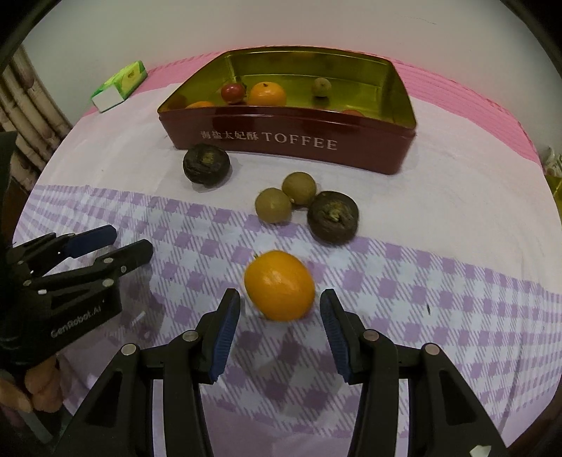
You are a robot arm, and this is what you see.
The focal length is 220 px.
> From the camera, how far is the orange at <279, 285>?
About 10.7 cm
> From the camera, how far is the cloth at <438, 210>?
About 14.5 cm
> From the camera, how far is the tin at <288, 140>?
About 16.2 cm
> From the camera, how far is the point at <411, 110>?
About 12.6 cm
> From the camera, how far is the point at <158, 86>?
About 31.0 cm
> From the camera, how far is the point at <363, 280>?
About 13.1 cm
